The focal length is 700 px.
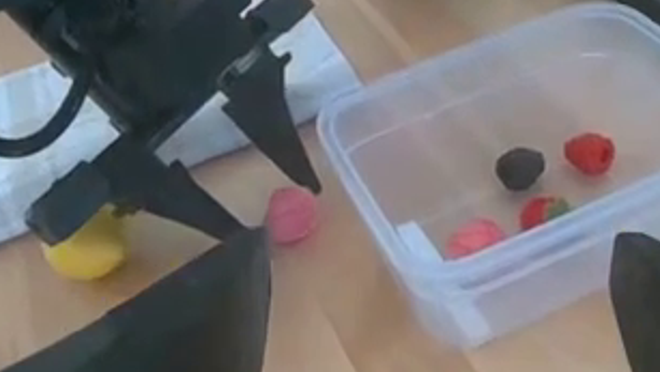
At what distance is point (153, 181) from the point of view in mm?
341

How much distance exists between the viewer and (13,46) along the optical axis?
1.973 feet

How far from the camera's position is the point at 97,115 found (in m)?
0.479

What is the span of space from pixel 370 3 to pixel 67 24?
0.952 ft

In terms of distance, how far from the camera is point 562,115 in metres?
0.390

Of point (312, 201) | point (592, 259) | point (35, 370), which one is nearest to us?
point (35, 370)

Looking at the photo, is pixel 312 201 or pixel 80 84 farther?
pixel 312 201

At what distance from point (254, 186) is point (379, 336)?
0.441ft

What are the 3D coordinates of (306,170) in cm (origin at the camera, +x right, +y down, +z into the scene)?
(-1.3, -0.9, 39.3)

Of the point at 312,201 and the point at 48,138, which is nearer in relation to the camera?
the point at 48,138

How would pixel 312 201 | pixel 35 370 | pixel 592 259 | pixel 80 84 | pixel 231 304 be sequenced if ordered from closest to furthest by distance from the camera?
pixel 35 370 → pixel 231 304 → pixel 592 259 → pixel 80 84 → pixel 312 201

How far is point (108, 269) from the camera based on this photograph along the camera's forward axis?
0.384m

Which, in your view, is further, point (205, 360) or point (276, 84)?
point (276, 84)

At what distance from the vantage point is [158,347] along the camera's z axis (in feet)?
0.232

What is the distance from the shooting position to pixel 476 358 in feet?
1.043

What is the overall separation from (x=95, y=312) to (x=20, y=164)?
12.6 centimetres

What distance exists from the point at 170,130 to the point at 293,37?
170 millimetres

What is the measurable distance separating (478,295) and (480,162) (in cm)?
14.1

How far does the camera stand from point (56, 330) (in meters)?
0.375

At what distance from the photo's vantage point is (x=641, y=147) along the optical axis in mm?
377

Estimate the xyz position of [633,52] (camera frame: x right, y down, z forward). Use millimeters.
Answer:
(157, -69, 346)

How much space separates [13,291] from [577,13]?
1.123 feet

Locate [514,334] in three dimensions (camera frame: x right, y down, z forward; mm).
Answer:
(87, 70, 323)
